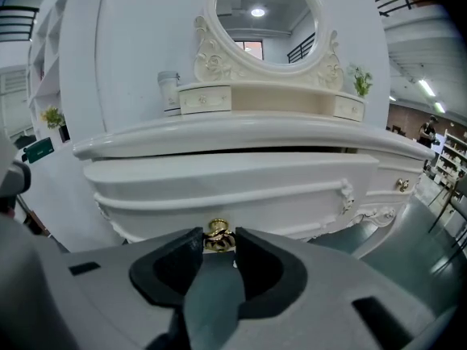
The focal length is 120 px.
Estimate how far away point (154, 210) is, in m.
0.095
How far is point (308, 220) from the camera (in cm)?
11.0
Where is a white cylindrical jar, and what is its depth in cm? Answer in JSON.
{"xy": [169, 91], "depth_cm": 40.4}
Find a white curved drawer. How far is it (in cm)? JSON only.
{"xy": [233, 188], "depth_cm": 9.3}
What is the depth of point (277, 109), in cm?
40.7
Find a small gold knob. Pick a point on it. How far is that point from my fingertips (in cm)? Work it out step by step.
Where the fingertips would meet: at (210, 225), depth ≈ 10.7 cm
Small gold knob: at (217, 238), depth ≈ 8.6 cm
Ahead = object depth − fingertip depth = 8.6 − 10.7 = -2.1 cm
Right of the fingertips ≈ 0.6 cm
Down from the fingertips ≈ 0.1 cm
Total distance = √(ahead² + right² + down²) = √((-2.1)² + 0.6² + 0.1²) = 2.2 cm
